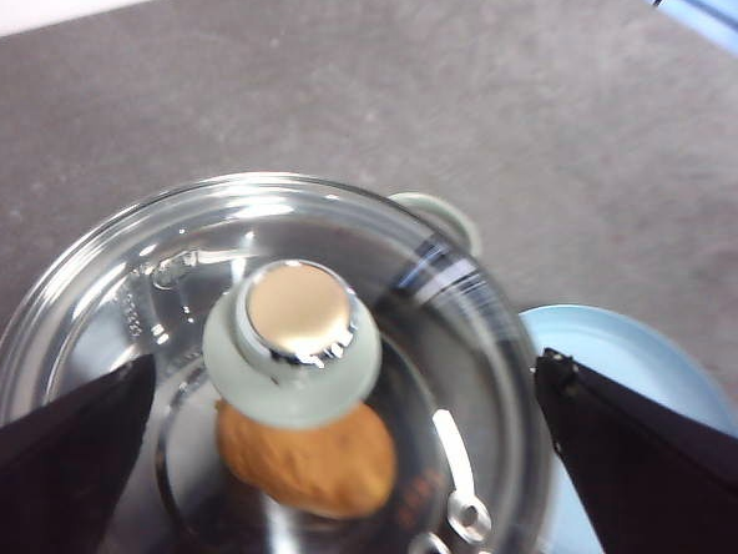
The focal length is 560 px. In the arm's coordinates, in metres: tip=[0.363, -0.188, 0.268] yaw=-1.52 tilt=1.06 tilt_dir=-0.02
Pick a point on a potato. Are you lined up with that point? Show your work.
Potato: pixel (308, 461)
Going straight down, the gripper lands: below the picture
Offset right in the picture ≈ -0.001 m
Offset up in the picture ≈ 0.032 m
Picture right, in the arm's axes = (cos(yaw), sin(yaw)) = (cos(-1.52), sin(-1.52)) = (0.051, -0.999)
Picture up, in the arm's axes = (-sin(yaw), cos(yaw)) = (0.999, 0.051)
Move = offset right · picture right + offset up · picture up = -0.001 · (0.051, -0.999) + 0.032 · (0.999, 0.051) = (0.032, 0.003) m
New position = tip + move = (0.363, -0.188) + (0.032, 0.003) = (0.395, -0.185) m
Length of the move = √(0.032² + 0.003²) = 0.032 m
Lined up (within 0.02 m)? 0.032 ≥ 0.02, so no
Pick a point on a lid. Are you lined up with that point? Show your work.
Lid: pixel (127, 292)
Going straight down, the gripper lands: below the picture
Offset right in the picture ≈ -0.096 m
Offset up in the picture ≈ 0.104 m
Picture right, in the arm's axes = (cos(yaw), sin(yaw)) = (cos(-1.52), sin(-1.52)) = (0.051, -0.999)
Picture up, in the arm's axes = (-sin(yaw), cos(yaw)) = (0.999, 0.051)
Move = offset right · picture right + offset up · picture up = -0.096 · (0.051, -0.999) + 0.104 · (0.999, 0.051) = (0.099, 0.101) m
New position = tip + move = (0.363, -0.188) + (0.099, 0.101) = (0.462, -0.087) m
Length of the move = √(0.099² + 0.101²) = 0.141 m
Lined up (within 0.02 m)? 0.141 ≥ 0.02, so no
